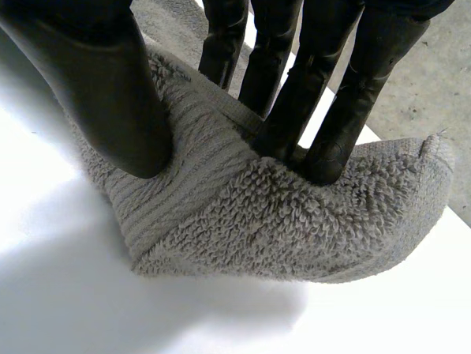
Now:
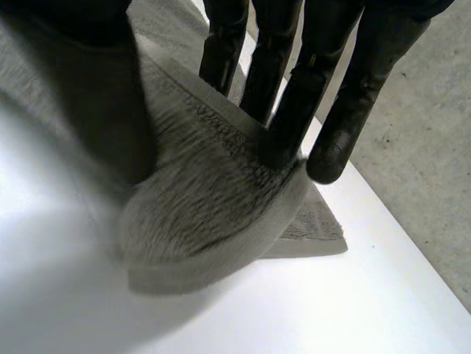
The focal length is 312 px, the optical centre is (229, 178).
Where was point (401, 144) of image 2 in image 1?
[429, 113]
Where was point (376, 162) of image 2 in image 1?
[404, 133]
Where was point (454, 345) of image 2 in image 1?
out of view
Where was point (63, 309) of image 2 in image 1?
[203, 282]
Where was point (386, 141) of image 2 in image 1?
[413, 111]
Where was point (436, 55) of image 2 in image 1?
[458, 19]
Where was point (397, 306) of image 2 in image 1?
[458, 266]
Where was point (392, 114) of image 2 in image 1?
[416, 84]
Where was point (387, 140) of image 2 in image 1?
[414, 110]
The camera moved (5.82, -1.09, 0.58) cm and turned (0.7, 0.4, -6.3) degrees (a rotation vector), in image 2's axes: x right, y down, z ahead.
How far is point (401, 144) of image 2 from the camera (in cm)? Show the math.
Match in image 1: (429, 113)
Lens distortion: small
Corrected for the turn = (429, 113) rotated by (-0.7, -0.4, 6.3) degrees = (431, 139)
Disparity in x = 431 − 401 = 30 px
Pixels from centre = 431 − 229 = 202 px
Depth = (focal length × move right − pixels from centre × move ahead) ÷ disparity = (312 × 5.82 − 202 × 0.58) ÷ 30 = (1815.84 − 117.16) ÷ 30 = 1698.68 ÷ 30 = 56.6 cm
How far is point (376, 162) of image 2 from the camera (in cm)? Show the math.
Match in image 1: (404, 133)
Lens distortion: small
Corrected for the turn = (404, 133) rotated by (-0.7, -0.4, 6.3) degrees = (405, 156)
Disparity in x = 405 − 376 = 29 px
Pixels from centre = 405 − 229 = 176 px
Depth = (focal length × move right − pixels from centre × move ahead) ÷ disparity = (312 × 5.82 − 176 × 0.58) ÷ 29 = (1815.84 − 102.08) ÷ 29 = 1713.76 ÷ 29 = 59.1 cm
